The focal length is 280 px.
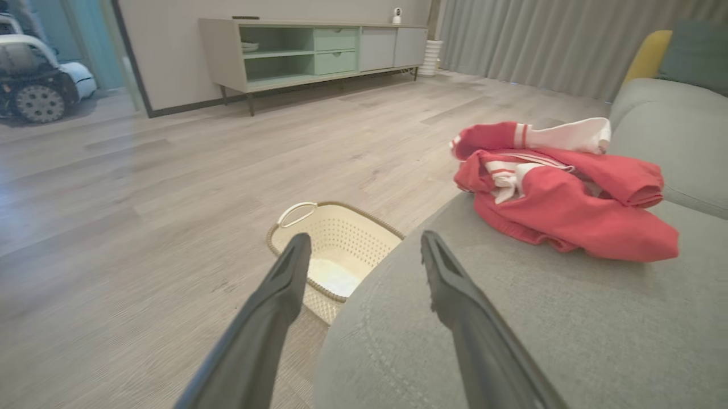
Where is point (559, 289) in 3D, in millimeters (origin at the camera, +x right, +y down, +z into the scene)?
(172, 64, 241)

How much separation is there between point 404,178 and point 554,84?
2990 mm

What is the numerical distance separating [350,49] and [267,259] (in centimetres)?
190.3

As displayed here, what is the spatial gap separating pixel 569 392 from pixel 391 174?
1.059 metres

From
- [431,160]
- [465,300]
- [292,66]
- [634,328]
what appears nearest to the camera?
[465,300]

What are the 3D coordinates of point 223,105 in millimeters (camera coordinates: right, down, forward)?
(-976, -775, 1912)

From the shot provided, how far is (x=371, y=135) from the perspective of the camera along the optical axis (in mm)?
1561

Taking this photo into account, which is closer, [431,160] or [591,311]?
[591,311]

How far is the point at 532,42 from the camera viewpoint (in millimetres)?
2979

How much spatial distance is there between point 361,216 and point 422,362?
49.7 cm

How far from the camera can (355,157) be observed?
4.305ft

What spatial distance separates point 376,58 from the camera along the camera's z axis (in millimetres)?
2321

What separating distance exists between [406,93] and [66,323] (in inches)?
99.23

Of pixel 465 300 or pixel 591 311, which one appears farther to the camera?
pixel 591 311

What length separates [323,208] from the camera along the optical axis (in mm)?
723

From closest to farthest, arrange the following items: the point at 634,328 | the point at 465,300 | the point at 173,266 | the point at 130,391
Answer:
the point at 465,300
the point at 634,328
the point at 130,391
the point at 173,266

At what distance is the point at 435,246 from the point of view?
9.6 cm

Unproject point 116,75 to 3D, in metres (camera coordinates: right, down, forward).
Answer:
(-2.010, -1.149, 2.165)

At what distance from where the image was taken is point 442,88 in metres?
2.689

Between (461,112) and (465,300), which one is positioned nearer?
(465,300)

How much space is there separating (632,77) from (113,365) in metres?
3.295

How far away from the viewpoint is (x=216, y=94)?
1.837 m

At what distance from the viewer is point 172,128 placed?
150.0 cm
